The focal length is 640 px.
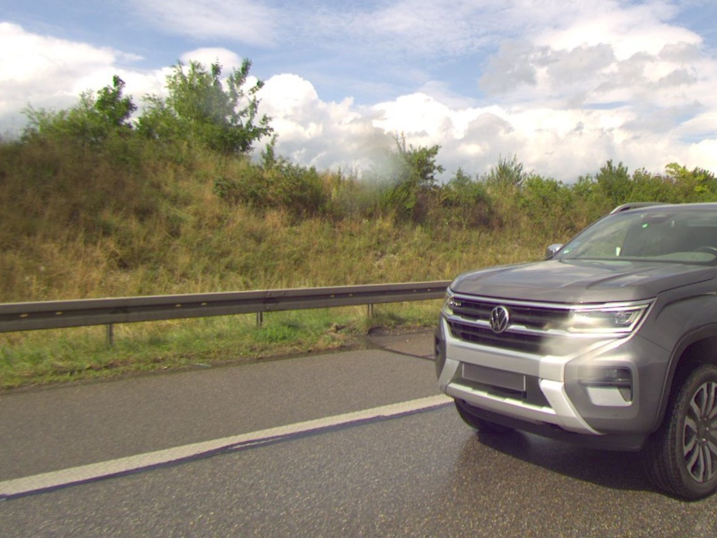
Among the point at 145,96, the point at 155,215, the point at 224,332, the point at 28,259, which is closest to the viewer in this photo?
the point at 224,332

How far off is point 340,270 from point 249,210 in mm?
2878

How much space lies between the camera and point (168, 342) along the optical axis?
8.57m

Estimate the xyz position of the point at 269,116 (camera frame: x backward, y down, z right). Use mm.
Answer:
(-21230, -4791, -2832)

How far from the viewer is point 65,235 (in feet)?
43.9

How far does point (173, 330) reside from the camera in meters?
9.47

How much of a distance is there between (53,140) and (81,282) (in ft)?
21.1

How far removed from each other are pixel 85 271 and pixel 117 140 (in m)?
5.48

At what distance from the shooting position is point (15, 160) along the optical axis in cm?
1454

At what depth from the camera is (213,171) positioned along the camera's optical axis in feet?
59.2

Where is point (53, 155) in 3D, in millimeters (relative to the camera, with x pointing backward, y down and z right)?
(-15315, -2471, -6754)

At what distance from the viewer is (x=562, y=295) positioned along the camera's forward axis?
3600 mm

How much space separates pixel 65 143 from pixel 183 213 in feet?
11.7

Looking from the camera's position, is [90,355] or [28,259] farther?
[28,259]

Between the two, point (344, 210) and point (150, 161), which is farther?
point (344, 210)

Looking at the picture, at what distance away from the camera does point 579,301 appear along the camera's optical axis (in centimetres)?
343

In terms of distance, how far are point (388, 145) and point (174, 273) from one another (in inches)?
409

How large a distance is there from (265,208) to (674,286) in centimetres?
1531

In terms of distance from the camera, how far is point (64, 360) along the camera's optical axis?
25.3ft

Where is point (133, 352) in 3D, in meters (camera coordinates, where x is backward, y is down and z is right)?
(-8.19, 0.95, -2.66)

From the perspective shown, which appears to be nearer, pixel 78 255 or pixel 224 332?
pixel 224 332

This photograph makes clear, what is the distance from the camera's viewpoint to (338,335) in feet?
31.9

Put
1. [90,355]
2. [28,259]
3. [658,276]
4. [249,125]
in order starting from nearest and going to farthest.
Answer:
[658,276] → [90,355] → [28,259] → [249,125]
